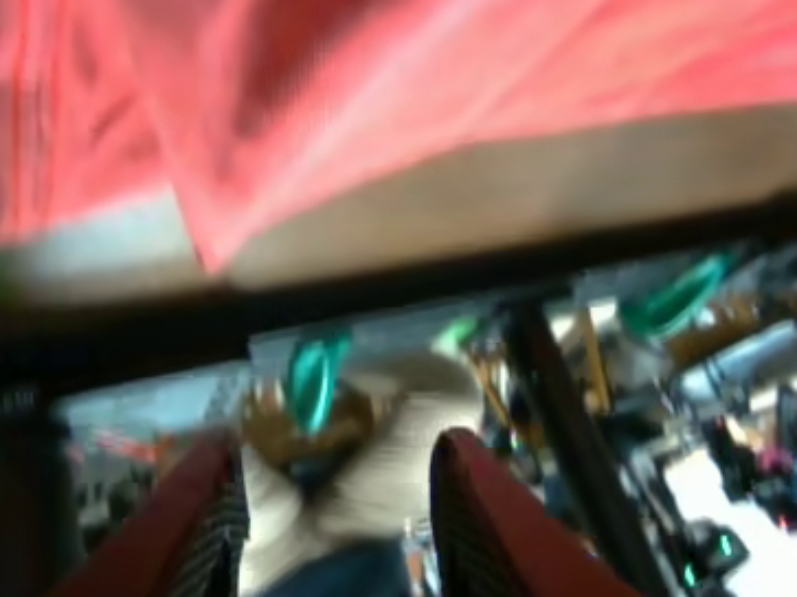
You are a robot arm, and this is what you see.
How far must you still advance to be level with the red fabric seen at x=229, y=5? 50 millimetres
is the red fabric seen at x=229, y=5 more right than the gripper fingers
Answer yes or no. No
